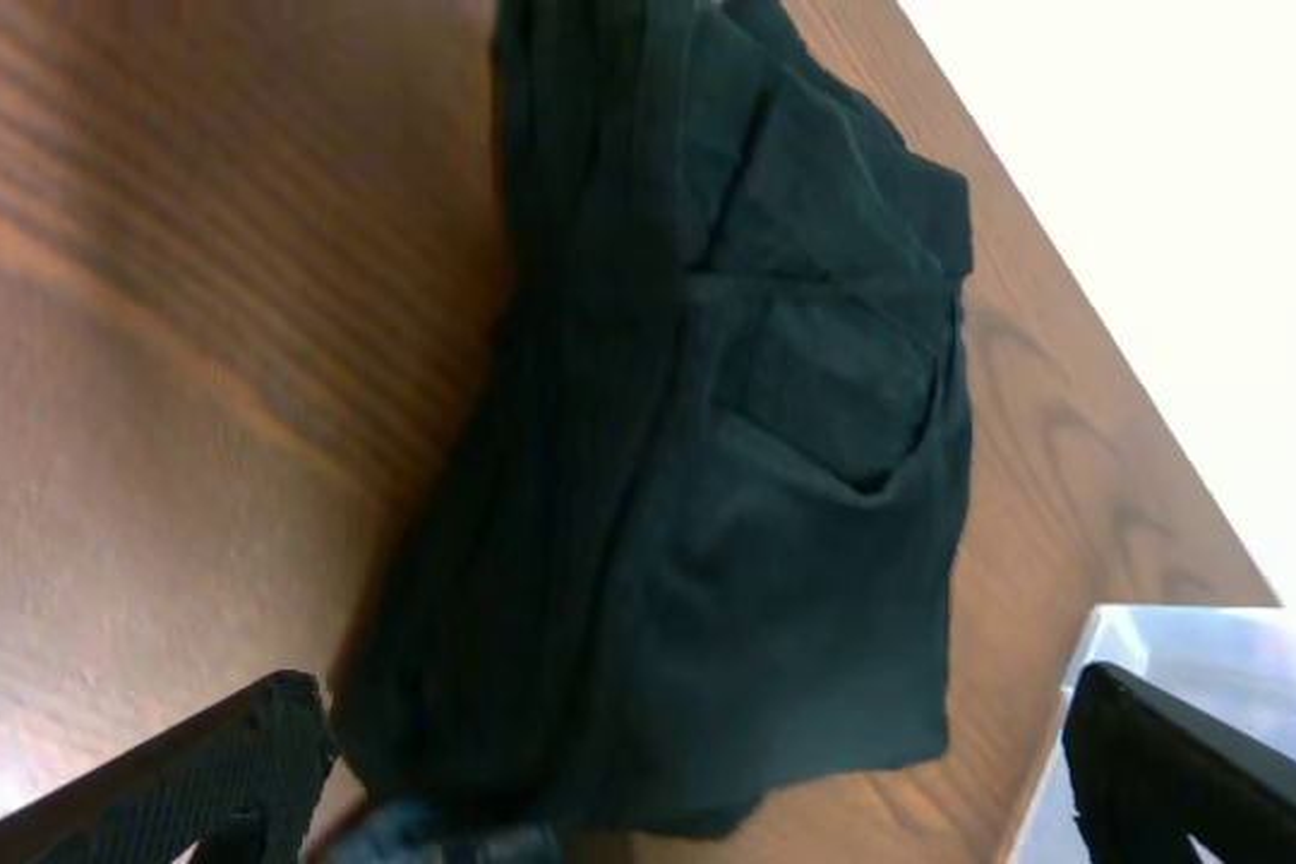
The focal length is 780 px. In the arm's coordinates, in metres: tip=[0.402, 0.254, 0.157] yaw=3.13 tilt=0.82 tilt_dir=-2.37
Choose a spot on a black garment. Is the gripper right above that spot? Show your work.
Black garment: pixel (658, 639)
Going straight down, the gripper lands at: (328, 586)
Error right in the picture: about 0.078 m
Error up in the picture: about -0.014 m
Picture right, in the arm's axes = (cos(yaw), sin(yaw)) = (cos(3.13), sin(3.13)) = (-1.000, 0.012)
Picture up, in the arm's axes = (-sin(yaw), cos(yaw)) = (-0.012, -1.000)
Move = error right * picture right + error up * picture up = 0.078 * (-1.000, 0.012) + (-0.014) * (-0.012, -1.000) = (-0.078, 0.015) m
Goal = tip + move = (0.402, 0.254) + (-0.078, 0.015) = (0.324, 0.269) m
Distance to move = sqrt((-0.078)^2 + 0.015^2) = 0.079 m
Lined up (within 0.02 m)? 0.079 >= 0.02, so no
